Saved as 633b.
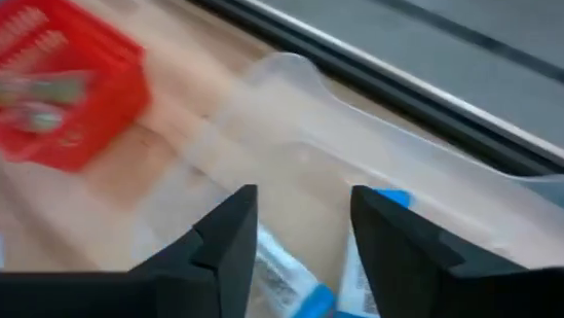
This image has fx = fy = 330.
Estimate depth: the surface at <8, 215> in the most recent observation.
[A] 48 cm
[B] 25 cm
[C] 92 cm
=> B
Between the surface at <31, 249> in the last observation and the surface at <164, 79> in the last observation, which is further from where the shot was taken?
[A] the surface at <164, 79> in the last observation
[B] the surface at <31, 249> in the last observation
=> A
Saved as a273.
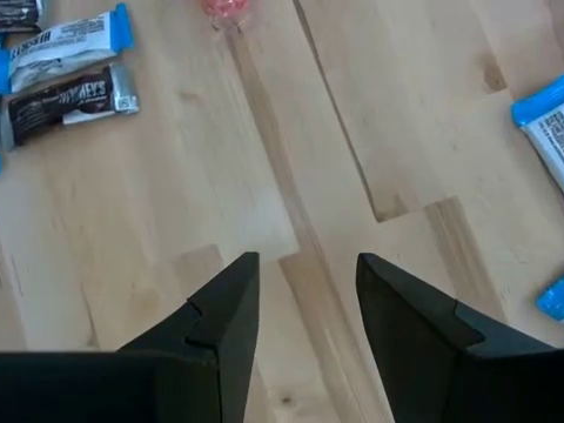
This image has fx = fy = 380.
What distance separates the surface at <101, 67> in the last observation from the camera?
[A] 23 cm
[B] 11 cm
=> A
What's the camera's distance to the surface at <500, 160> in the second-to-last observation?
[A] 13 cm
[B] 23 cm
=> B
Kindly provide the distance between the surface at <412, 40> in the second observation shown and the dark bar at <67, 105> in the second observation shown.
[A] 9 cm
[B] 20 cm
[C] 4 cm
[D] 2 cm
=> B
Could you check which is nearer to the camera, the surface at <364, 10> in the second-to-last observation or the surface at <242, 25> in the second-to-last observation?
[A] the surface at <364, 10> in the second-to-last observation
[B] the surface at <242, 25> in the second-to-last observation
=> B
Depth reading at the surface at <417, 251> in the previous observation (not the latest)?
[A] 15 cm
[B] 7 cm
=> B
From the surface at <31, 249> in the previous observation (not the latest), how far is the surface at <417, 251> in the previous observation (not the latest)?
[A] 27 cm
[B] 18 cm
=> A
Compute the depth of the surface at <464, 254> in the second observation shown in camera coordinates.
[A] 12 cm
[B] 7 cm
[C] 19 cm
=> C
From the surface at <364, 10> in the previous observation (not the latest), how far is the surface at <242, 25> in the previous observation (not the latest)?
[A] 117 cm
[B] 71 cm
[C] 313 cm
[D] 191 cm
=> A
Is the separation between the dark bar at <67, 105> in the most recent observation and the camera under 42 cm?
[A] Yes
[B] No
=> A
